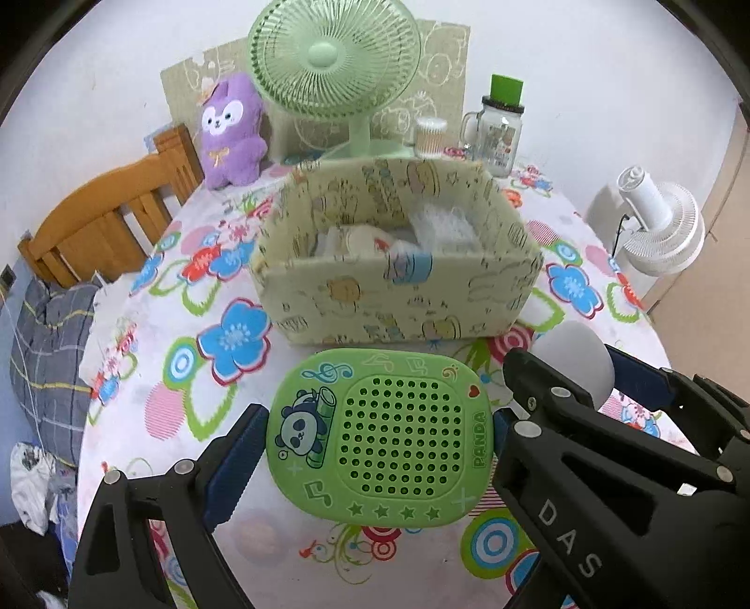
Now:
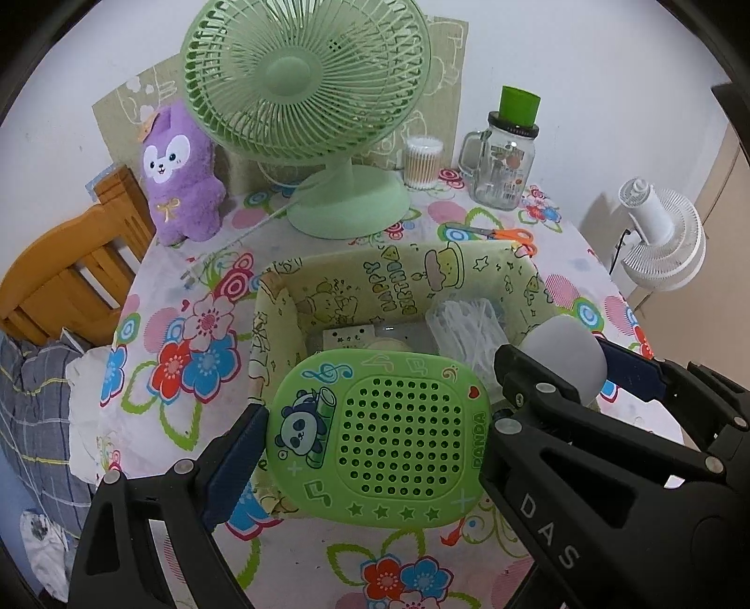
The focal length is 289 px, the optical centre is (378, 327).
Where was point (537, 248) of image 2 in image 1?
[523, 203]
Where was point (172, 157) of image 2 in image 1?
[227, 116]
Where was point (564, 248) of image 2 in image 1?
[551, 208]
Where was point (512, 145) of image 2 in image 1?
[505, 124]
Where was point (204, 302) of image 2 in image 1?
[238, 221]
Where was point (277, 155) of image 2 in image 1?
[311, 112]
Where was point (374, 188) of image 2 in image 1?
[387, 153]
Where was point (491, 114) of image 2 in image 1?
[484, 97]
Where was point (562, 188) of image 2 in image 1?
[564, 176]
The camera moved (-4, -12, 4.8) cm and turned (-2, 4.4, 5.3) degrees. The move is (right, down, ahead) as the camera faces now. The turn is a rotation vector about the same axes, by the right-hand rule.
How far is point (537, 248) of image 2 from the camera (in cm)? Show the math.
Same point in image 1: (523, 203)
Lens distortion: too large to triangulate
Estimated depth: about 34.4 cm
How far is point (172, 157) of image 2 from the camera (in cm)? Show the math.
Same point in image 1: (227, 116)
Lens distortion: too large to triangulate
Estimated depth: about 26.5 cm
